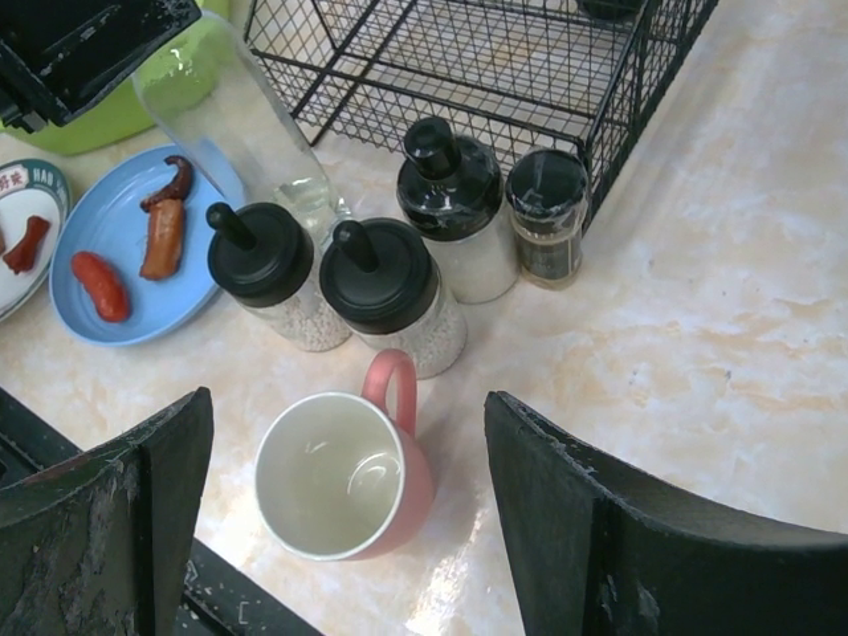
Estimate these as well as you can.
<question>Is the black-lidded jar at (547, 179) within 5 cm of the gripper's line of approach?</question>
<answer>No.</answer>
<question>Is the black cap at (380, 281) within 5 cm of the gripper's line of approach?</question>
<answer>No.</answer>
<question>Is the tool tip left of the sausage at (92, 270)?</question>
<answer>No.</answer>
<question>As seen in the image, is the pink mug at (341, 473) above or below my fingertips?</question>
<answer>Below.</answer>
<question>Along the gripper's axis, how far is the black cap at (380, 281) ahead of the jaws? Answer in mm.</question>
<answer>130</answer>
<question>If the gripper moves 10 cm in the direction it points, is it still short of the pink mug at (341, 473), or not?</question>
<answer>No.</answer>
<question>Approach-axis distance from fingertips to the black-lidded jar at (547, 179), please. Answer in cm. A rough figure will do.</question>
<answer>17</answer>
